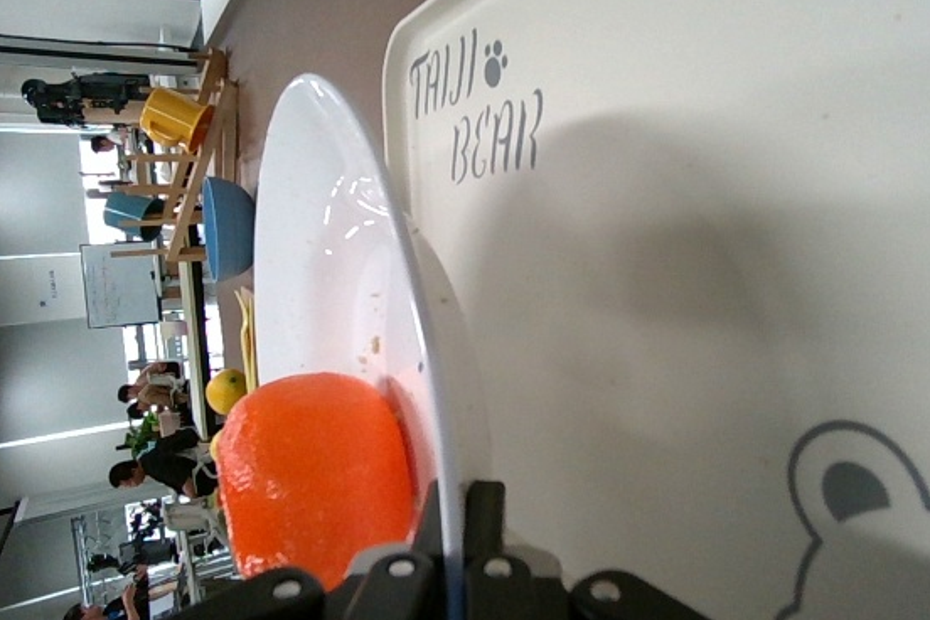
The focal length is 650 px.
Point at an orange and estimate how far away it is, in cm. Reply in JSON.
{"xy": [312, 457], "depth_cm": 19.3}
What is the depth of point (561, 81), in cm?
23.3
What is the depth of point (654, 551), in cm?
20.7
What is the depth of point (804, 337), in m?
0.15
